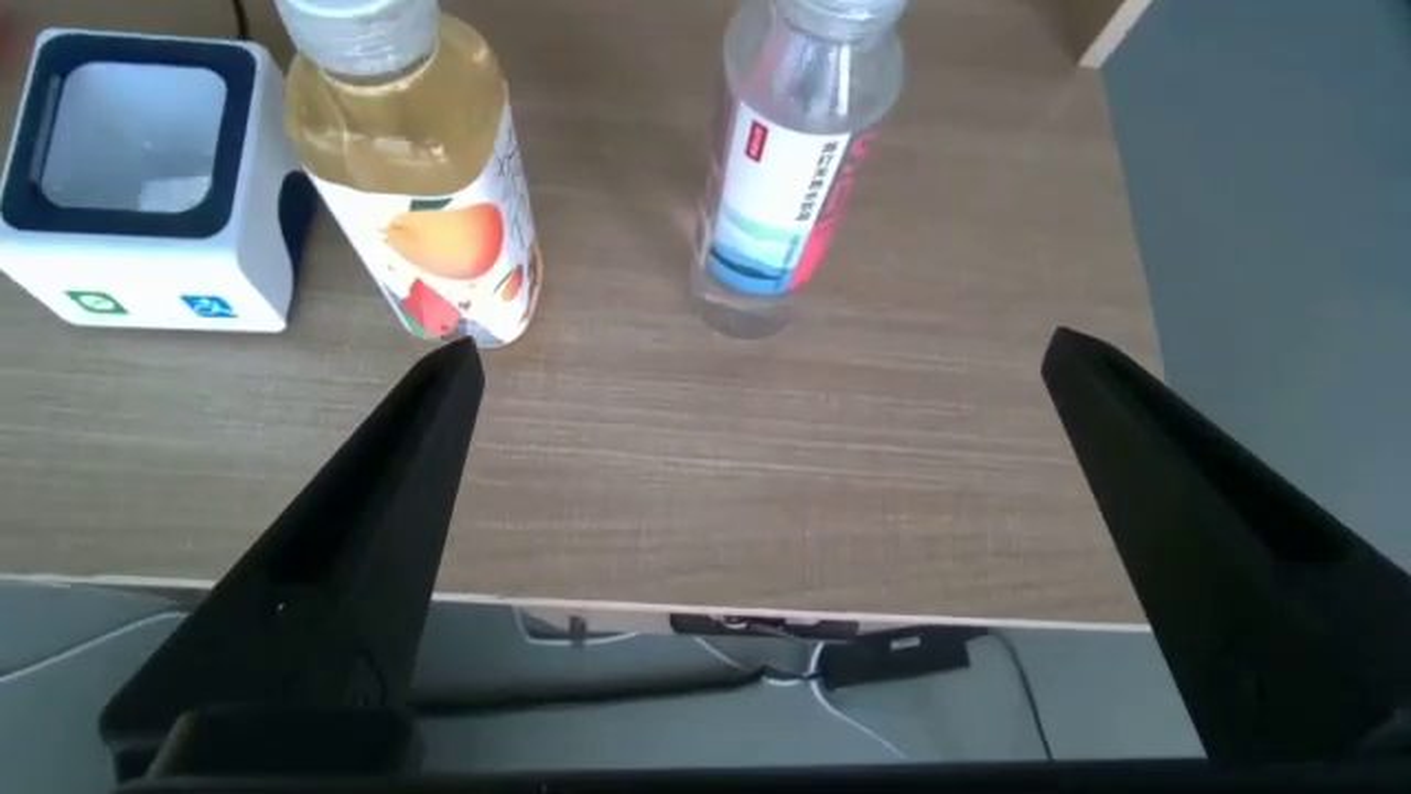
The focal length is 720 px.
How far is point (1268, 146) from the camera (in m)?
1.36
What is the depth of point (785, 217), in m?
0.23
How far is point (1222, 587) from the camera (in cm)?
8.0
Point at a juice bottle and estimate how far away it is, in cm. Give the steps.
Pixel: (419, 188)
Edges: (317, 187), (516, 147)
Size in the image = √((516 − 317)² + (187 − 147)²) = 203 px
Physical size ≈ 6.3 cm
Depth = focal length × physical size / size in the image = 720 × 6.3 / 203 = 22.3 cm
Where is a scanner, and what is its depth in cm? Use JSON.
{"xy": [144, 177], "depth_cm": 28.7}
